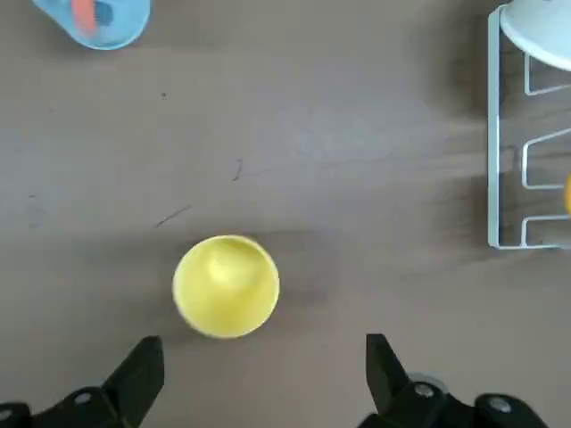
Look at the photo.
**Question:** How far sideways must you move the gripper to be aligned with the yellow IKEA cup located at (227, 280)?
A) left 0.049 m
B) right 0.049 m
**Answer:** A

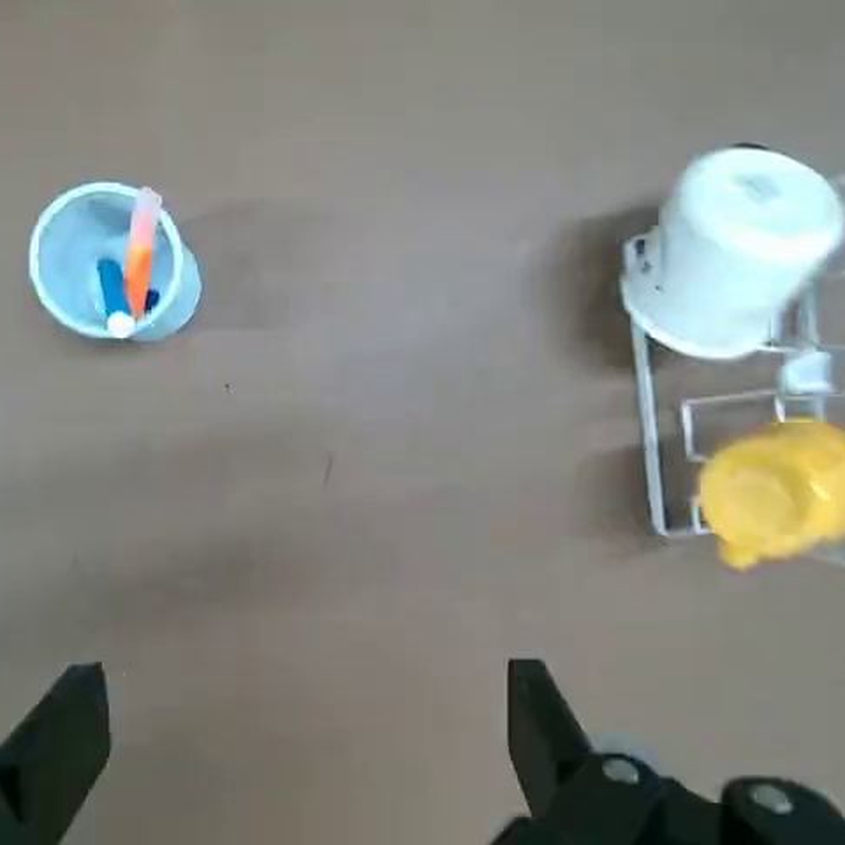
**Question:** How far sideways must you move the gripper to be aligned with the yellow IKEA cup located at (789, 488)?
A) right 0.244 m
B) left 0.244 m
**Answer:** A

